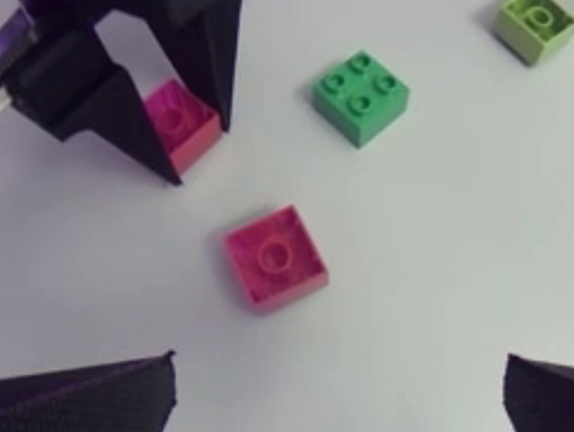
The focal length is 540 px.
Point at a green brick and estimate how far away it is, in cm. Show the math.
Position in the image: (361, 93)
Endpoints: (330, 66), (388, 125)
Size in pixels = √((388 - 330)² + (125 - 66)²) = 83 px
Physical size ≈ 3.7 cm
Distance = focal length × physical size / size in pixels = 540 × 3.7 / 83 = 24.1 cm
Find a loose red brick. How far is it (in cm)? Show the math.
Position in the image: (273, 257)
Endpoints: (254, 222), (293, 301)
Size in pixels = √((293 - 254)² + (301 - 222)²) = 88 px
Physical size ≈ 3.5 cm
Distance = focal length × physical size / size in pixels = 540 × 3.5 / 88 = 21.5 cm
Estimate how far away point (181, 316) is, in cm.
21.9
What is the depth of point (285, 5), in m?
0.275
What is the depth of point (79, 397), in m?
0.068
